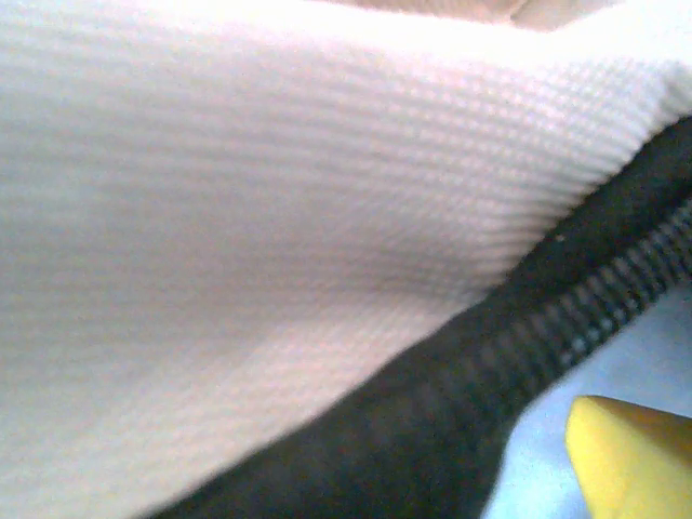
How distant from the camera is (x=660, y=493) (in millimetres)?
66

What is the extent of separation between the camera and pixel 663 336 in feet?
0.374

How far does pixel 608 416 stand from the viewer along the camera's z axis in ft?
0.259

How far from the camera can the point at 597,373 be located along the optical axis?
0.392ft

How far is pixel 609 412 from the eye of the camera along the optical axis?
0.260 feet

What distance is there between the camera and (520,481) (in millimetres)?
127

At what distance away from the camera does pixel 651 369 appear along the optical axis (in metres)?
0.115

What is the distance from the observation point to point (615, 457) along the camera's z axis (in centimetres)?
7.7

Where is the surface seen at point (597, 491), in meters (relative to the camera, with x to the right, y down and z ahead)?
(0.049, 0.045, 0.083)

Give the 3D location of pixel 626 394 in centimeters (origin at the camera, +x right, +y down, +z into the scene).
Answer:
(7.8, 3.6, 11.7)

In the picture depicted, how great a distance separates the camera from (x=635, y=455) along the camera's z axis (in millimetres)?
72

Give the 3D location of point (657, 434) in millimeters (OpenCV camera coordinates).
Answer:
(52, 28, 71)

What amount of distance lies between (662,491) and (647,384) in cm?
5.9
